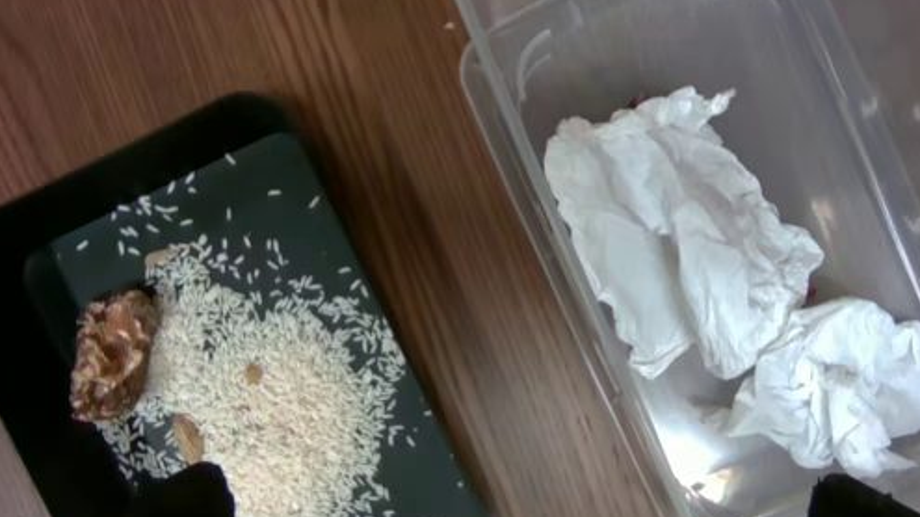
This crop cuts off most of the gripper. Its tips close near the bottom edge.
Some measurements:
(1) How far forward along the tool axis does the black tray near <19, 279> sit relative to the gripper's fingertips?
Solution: I'd say 21.1 cm.
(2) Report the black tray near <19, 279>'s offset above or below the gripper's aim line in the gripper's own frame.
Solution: You'd move 6.3 cm down.
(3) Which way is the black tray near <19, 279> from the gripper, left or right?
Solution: For the black tray near <19, 279>, it's left.
